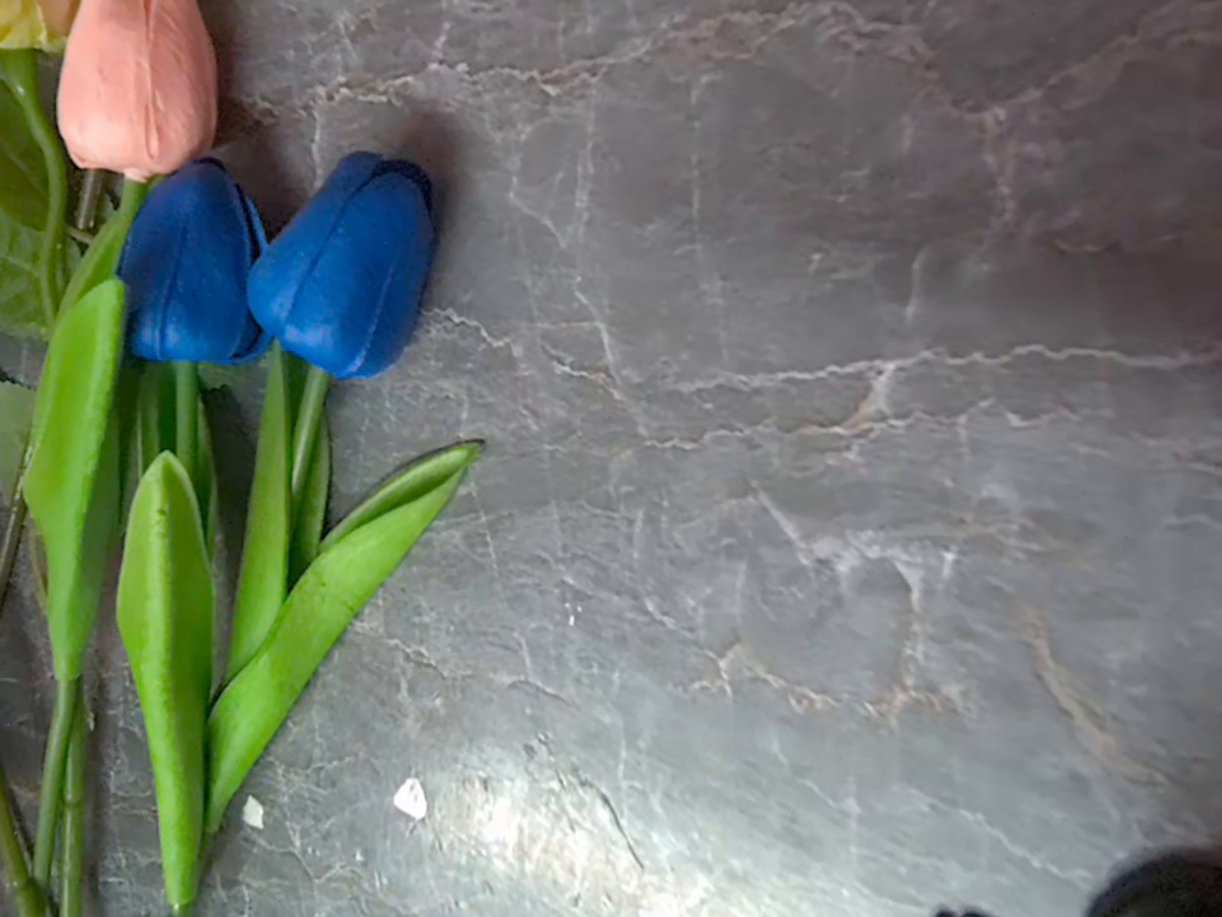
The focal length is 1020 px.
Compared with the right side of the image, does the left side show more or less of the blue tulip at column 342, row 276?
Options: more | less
more
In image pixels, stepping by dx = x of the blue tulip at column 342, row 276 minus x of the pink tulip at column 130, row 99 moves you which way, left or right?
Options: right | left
right
